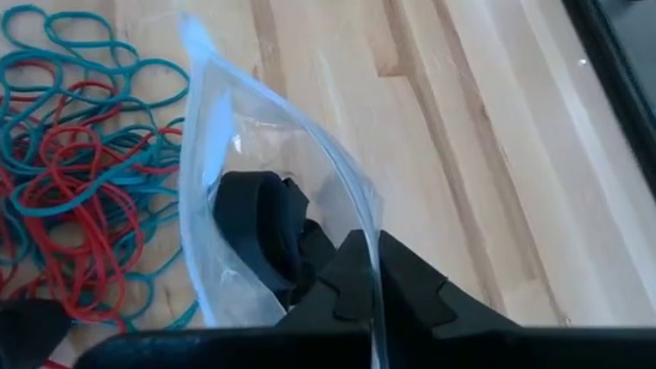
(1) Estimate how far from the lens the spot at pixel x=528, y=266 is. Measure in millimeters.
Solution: 278 millimeters from the camera.
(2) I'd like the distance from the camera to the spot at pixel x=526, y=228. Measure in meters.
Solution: I'd say 0.289 meters.
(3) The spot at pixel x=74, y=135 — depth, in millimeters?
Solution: 222 millimeters or so.
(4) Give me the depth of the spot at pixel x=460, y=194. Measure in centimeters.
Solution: The spot at pixel x=460, y=194 sits about 28.4 centimeters away.
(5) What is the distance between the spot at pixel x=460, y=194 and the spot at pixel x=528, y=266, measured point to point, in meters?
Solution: About 0.072 meters apart.
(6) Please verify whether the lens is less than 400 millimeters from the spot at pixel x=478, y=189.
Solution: yes
